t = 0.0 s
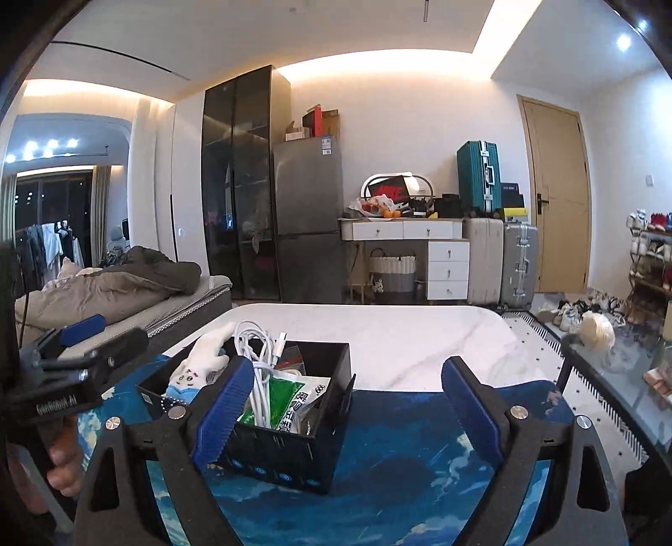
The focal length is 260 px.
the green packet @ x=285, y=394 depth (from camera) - 17.8 cm.
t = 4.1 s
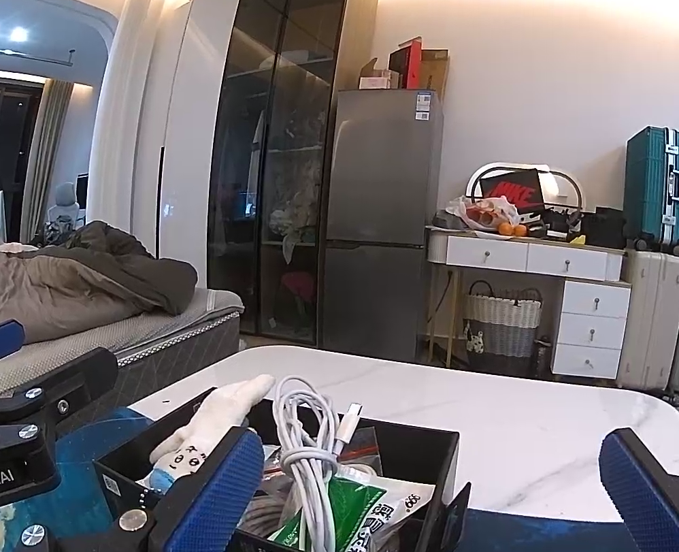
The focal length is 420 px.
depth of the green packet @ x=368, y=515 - 16.2 cm.
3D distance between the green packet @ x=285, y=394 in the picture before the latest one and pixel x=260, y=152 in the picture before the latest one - 215.7 cm.
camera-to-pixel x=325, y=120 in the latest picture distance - 203.7 cm.
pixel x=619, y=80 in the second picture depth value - 178.5 cm.
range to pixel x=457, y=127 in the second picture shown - 216.8 cm.
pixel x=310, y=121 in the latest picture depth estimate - 208.9 cm.
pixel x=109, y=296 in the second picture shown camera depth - 99.5 cm.
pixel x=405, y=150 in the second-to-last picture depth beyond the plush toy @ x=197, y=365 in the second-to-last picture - 180.7 cm.
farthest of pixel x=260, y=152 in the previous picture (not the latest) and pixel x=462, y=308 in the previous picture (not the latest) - Pixel x=260, y=152 in the previous picture (not the latest).
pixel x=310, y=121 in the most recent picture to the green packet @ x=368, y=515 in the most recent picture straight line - 213.7 cm.
